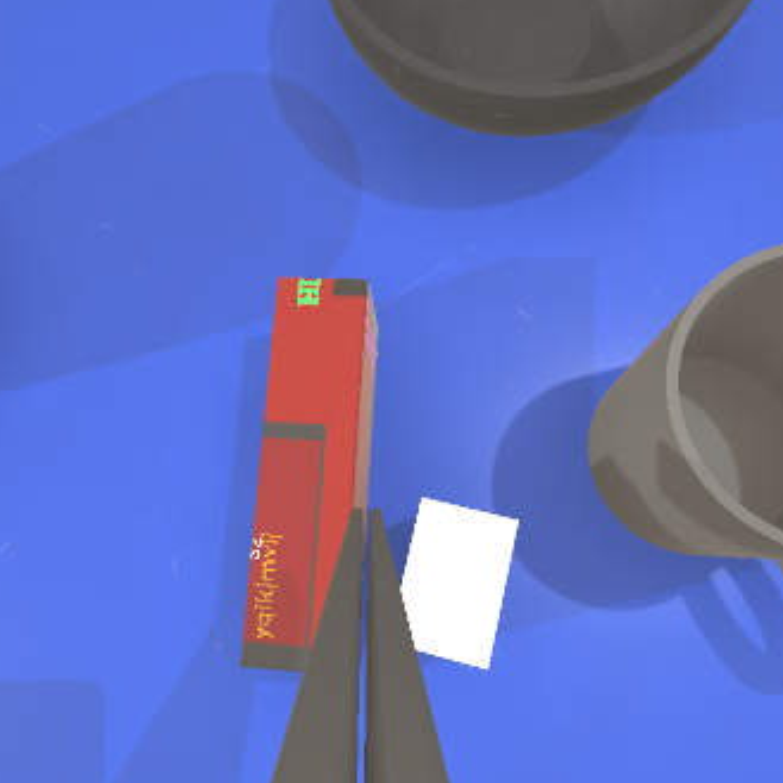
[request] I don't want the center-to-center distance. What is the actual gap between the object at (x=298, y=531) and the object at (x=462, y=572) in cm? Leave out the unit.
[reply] 1.3
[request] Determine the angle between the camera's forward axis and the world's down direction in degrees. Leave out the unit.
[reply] 15
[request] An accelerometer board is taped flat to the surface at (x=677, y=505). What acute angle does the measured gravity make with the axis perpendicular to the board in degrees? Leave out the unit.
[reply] 89
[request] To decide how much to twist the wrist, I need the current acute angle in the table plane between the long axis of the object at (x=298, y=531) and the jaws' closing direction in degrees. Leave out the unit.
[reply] 88
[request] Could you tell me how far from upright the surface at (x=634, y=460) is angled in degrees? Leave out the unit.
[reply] 1
